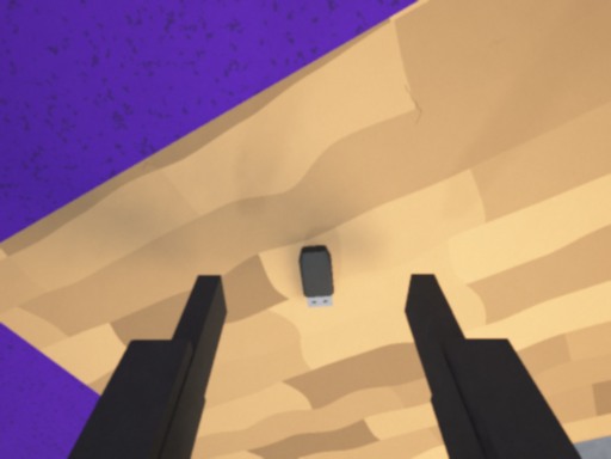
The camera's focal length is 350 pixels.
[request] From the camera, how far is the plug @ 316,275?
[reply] Approx. 7.2 inches.
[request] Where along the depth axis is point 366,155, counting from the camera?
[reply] Approx. 6.2 inches.
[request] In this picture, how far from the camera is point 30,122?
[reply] Approx. 6.0 inches.
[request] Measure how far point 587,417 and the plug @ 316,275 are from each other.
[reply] Approx. 9.7 inches.
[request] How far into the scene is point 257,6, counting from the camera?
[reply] Approx. 5.1 inches.
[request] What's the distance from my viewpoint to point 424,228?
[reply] Approx. 7.0 inches.
